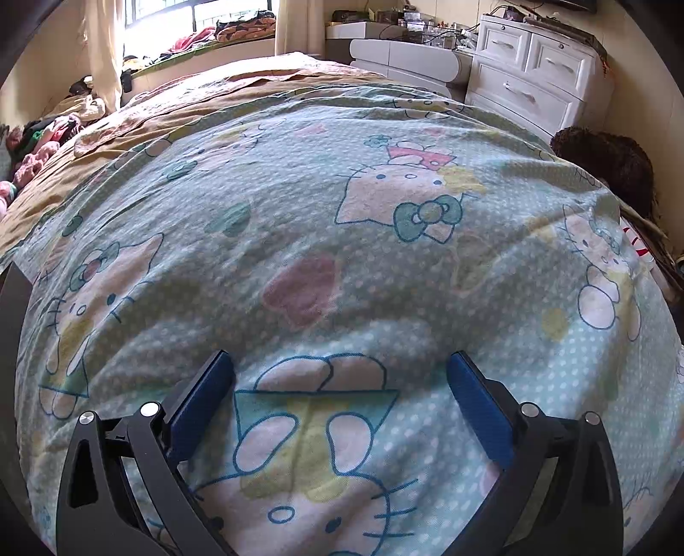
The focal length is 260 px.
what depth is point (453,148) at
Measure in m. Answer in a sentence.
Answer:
Judging by eye, point (453,148) is 0.185 metres from the camera.
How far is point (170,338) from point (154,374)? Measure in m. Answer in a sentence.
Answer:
The Euclidean distance from point (170,338) to point (154,374) measures 0.018 metres.
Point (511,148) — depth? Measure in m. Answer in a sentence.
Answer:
From where the picture was taken, point (511,148) is about 0.202 metres away.
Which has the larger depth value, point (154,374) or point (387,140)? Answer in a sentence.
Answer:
Of the two, point (154,374) and point (387,140), the farther is point (387,140).
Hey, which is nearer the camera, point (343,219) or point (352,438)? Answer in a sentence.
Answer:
Of point (343,219) and point (352,438), the camera is closer to point (352,438).
